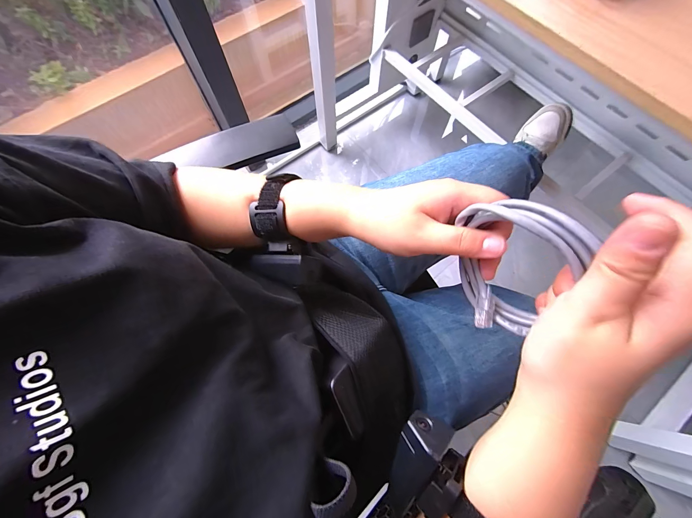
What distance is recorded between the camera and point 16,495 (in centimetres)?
10.7

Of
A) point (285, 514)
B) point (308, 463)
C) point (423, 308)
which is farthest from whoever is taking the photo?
point (423, 308)

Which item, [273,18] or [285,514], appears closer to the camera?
[285,514]

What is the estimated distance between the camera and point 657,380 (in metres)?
0.805

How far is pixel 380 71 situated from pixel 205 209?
97.5cm

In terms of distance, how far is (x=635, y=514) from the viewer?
0.942 feet

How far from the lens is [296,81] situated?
4.509 feet

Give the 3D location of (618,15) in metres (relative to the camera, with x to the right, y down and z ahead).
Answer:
(0.326, -0.291, 0.352)

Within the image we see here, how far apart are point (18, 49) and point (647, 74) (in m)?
1.760

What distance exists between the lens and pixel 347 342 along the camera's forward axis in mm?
285

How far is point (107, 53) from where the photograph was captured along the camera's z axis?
3.497 feet

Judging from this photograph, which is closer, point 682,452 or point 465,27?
point 682,452

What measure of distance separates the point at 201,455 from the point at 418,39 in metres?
1.244

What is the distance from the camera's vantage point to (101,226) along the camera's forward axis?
189mm

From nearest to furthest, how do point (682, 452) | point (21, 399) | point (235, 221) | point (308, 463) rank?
point (21, 399) → point (308, 463) → point (235, 221) → point (682, 452)

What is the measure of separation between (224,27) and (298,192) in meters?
1.227

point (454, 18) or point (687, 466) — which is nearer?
point (687, 466)

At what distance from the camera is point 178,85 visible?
1033mm

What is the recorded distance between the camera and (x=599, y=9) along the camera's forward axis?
35.1 cm

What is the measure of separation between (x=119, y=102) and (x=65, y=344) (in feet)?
4.007

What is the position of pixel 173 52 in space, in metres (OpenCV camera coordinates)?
(-0.595, -0.715, 1.016)

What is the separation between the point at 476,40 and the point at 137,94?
115.9 centimetres

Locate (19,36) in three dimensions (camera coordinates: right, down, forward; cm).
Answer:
(-114.1, -78.0, 103.0)
